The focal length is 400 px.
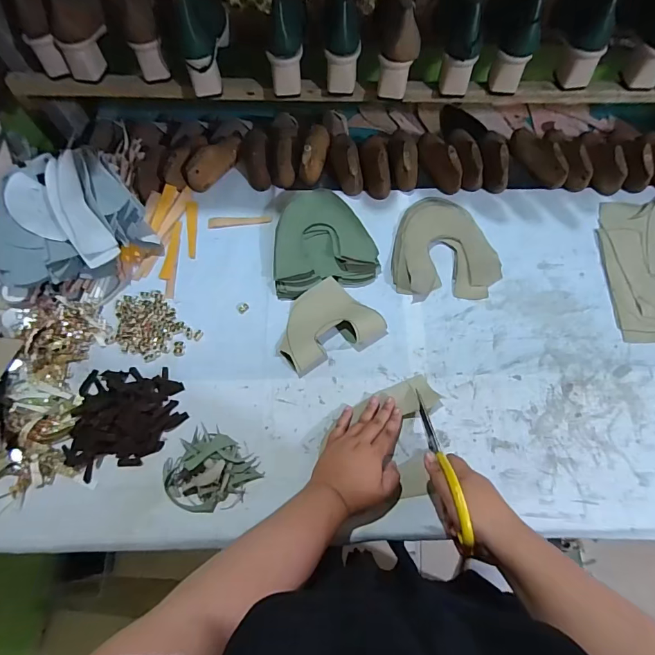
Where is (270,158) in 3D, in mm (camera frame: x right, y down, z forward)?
(-107, -316, 755)

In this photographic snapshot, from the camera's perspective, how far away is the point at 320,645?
248mm

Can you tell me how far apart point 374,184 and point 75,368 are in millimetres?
580

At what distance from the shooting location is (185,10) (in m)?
0.57

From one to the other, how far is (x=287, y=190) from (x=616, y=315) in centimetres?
59.6

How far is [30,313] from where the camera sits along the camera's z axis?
0.66 meters

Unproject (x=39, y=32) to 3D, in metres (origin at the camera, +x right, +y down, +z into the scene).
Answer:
(-0.467, -0.479, 0.653)

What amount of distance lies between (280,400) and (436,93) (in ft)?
1.91

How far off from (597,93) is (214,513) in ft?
3.00

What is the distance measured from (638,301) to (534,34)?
440 mm

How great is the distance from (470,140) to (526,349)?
0.38 m

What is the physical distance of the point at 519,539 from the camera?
41.0 centimetres

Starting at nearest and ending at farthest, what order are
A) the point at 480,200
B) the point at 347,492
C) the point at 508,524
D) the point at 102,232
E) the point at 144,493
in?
1. the point at 508,524
2. the point at 347,492
3. the point at 144,493
4. the point at 102,232
5. the point at 480,200

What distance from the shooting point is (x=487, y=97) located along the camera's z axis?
2.291ft

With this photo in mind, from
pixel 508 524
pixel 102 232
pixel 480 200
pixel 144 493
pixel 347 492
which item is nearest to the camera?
pixel 508 524

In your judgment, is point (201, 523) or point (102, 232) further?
point (102, 232)

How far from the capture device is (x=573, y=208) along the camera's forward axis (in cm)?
71.9

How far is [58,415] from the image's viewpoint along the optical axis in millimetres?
592

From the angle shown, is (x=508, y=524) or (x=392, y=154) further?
(x=392, y=154)

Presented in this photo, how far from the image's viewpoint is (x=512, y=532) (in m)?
0.42

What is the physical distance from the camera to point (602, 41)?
615 millimetres

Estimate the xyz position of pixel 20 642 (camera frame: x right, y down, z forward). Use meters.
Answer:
(-0.859, 0.882, 1.127)

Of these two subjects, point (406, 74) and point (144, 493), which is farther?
point (406, 74)
